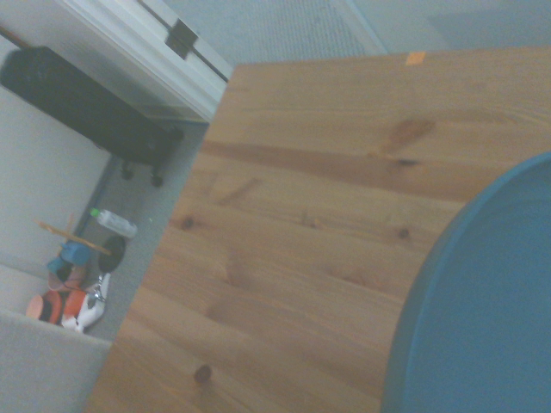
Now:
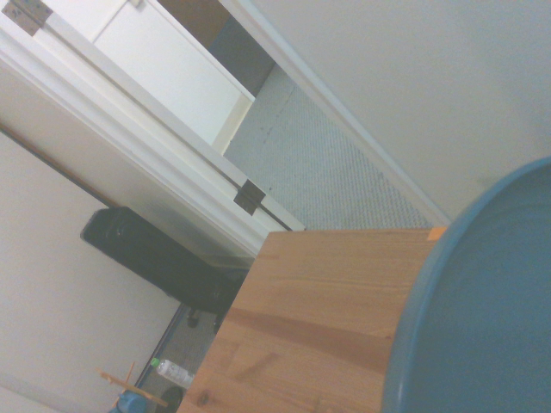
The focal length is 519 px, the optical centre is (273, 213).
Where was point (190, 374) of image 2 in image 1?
[131, 223]
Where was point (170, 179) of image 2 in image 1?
[94, 17]
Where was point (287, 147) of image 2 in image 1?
out of view
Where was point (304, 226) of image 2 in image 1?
[238, 73]
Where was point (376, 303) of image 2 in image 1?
[356, 126]
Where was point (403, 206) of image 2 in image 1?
[340, 51]
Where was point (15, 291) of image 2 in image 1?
out of view
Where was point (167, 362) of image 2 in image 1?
[107, 212]
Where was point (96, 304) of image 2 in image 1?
[22, 156]
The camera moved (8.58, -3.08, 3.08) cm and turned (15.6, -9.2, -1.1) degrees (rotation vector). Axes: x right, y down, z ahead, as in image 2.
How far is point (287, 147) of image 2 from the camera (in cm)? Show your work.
Same point in image 1: out of view, so can't triangulate
Depth by eye ~ 270.6 cm
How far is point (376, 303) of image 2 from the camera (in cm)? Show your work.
Same point in image 1: (356, 126)
Lens distortion: small
Corrected for the turn = (356, 126) rotated by (-15.6, 9.2, 1.1) degrees = (444, 270)
Parallax in x = 444 - 376 = 68 px
Pixels from centre = 444 - 273 = 171 px
Depth = (focal length * move right - pixels from centre * move ahead) / parallax = (519 * 8.58 - 171 * 3.08) / 68 = (4453.02 - 526.68) / 68 = 3926.34 / 68 = 57.7 cm
